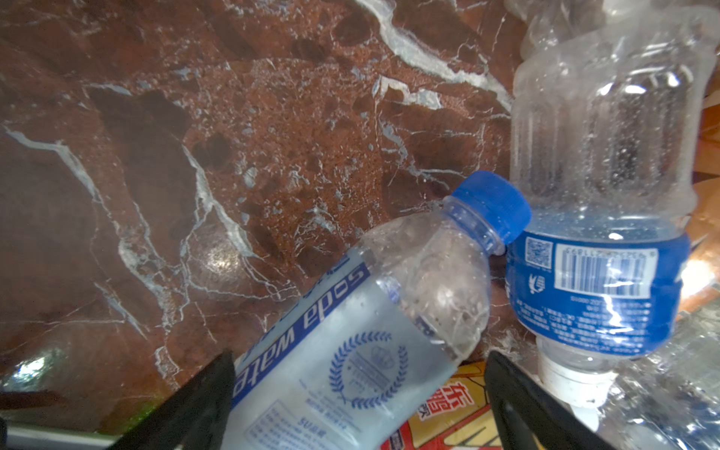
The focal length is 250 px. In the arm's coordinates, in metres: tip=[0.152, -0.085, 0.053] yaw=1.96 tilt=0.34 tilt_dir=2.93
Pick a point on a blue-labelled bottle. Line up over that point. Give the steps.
Blue-labelled bottle: pixel (596, 288)
Spot straight below the gripper: (356, 370)
Gap right in the picture ~ 0.096 m
Gap up in the picture ~ 0.026 m
Picture right, in the arm's axes = (cos(yaw), sin(yaw)) = (cos(1.96), sin(1.96)) = (-0.379, 0.925)
Picture up, in the arm's axes = (-sin(yaw), cos(yaw)) = (-0.925, -0.379)
Move = gap right * picture right + gap up * picture up = 0.096 * (-0.379, 0.925) + 0.026 * (-0.925, -0.379) = (-0.060, 0.079) m
New position = tip + move = (0.152, -0.085) + (-0.060, 0.079) = (0.092, -0.006) m
Distance to move = sqrt((-0.060)**2 + 0.079**2) = 0.099 m
Lined up to begin with (within 0.02 m)? 0.099 >= 0.02, so no
